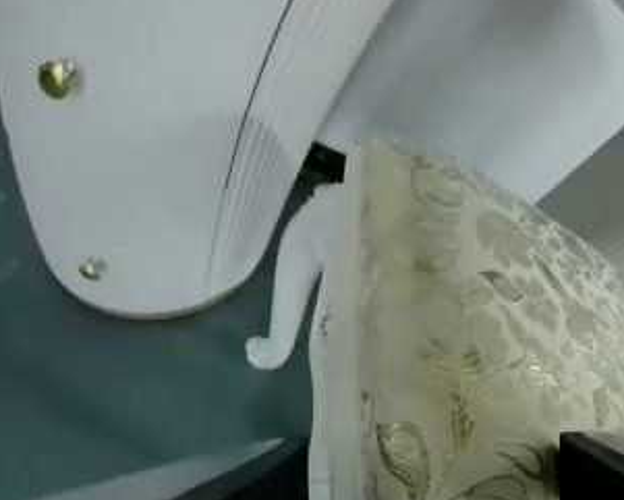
what depth is pixel (415, 438) at -> 8 centimetres.
camera to pixel (496, 391) distance pls -> 9 centimetres.
What is the distance between the camera and pixel (542, 424)? -> 8 centimetres.
What's the camera depth reading for pixel (511, 430)? -> 8 centimetres.
Along the viewing direction, how far away is pixel (471, 482)? -> 7 centimetres.
dist pixel (438, 434) to pixel (511, 430)? -> 3 centimetres.
Does pixel (438, 434) fall at a range of less than 5 centimetres from the camera? Write 1 for yes and 0 for no. -> 0
Guess how far pixel (438, 391) is from the lens. -> 9 centimetres.
